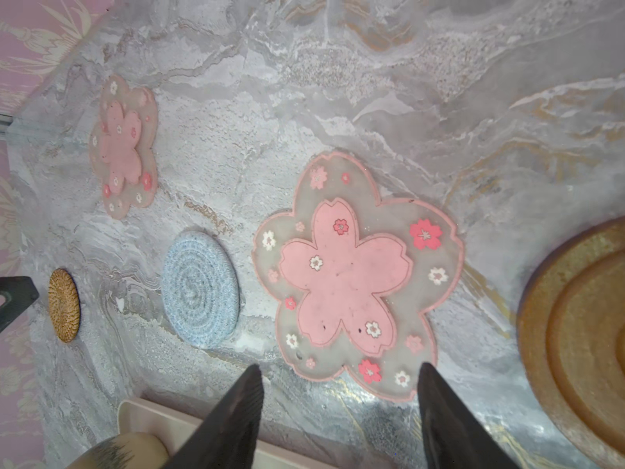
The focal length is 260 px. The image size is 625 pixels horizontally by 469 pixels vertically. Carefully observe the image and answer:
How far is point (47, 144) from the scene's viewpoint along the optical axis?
1.501 feet

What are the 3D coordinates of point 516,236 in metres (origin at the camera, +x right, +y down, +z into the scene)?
(0.104, 0.001, 0.124)

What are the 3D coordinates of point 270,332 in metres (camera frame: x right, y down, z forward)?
(-0.033, 0.075, 0.223)

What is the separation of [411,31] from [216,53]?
169 mm

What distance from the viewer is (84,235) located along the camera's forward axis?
0.41 meters

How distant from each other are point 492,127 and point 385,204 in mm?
66

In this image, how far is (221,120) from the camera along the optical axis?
0.24 m

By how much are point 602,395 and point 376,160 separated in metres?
0.15

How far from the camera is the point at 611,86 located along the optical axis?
100 mm

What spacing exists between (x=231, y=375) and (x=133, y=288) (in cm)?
17.6

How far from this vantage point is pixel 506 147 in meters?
0.12

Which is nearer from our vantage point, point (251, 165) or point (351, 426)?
point (351, 426)

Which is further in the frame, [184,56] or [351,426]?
[184,56]

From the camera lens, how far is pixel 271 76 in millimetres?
202

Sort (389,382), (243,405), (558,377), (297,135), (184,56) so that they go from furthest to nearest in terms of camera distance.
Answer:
(184,56) > (297,135) > (389,382) > (558,377) > (243,405)

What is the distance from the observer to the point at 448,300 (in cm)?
14.4

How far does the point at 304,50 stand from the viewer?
18.4 centimetres
